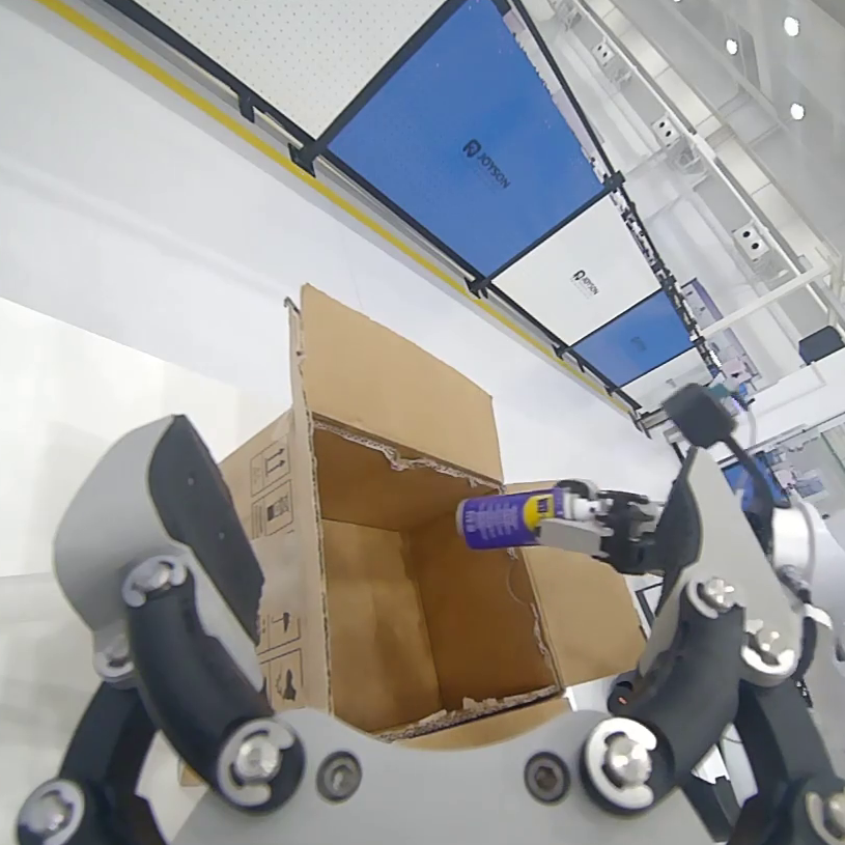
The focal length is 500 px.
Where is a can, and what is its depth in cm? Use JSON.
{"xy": [489, 520], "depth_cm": 41.4}
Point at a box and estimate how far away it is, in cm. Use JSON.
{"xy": [393, 627], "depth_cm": 56.4}
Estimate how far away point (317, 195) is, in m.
2.321
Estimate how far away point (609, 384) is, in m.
4.995
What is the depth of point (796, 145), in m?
5.421
